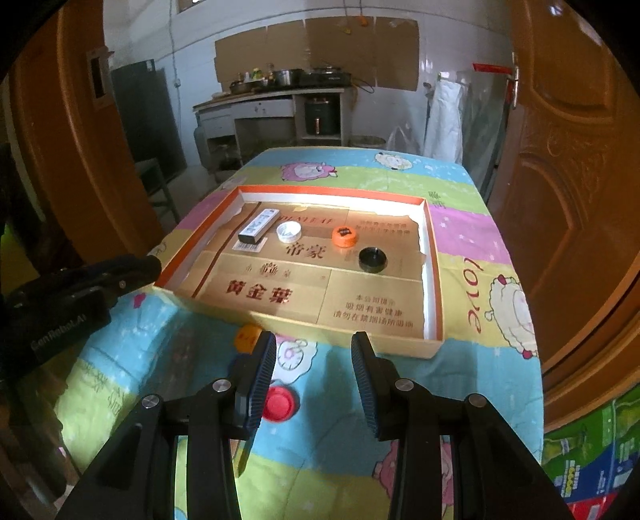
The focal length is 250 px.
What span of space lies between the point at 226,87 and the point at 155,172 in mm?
1226

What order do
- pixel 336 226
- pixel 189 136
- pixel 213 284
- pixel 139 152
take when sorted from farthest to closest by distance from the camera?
1. pixel 189 136
2. pixel 139 152
3. pixel 336 226
4. pixel 213 284

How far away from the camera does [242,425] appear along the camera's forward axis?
0.065 metres

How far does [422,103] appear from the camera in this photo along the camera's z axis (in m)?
1.474

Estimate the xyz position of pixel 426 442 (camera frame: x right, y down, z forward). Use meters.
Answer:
(0.030, 0.046, 0.051)

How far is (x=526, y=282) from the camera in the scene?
536 millimetres

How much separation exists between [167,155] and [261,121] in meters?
1.310

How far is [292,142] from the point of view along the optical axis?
1.711m

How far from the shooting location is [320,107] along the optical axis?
4.663ft

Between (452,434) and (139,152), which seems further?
(139,152)

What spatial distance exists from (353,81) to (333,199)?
1.815 metres

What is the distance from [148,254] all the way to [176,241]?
0.171ft

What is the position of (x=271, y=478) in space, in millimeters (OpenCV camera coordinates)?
(-33, 152, 135)

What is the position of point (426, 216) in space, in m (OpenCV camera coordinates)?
(0.147, -0.076, 0.299)

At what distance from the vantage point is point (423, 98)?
1444 millimetres

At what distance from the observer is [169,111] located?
1.937 m

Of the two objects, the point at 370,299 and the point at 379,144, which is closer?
the point at 370,299

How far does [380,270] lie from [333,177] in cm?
26.2

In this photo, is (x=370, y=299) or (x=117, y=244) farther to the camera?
(x=117, y=244)

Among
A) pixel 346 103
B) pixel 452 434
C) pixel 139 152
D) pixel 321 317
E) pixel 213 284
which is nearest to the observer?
pixel 452 434

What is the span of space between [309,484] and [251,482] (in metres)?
0.044

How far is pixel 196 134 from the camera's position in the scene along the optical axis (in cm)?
183.7

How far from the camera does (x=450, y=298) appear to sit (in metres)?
0.237
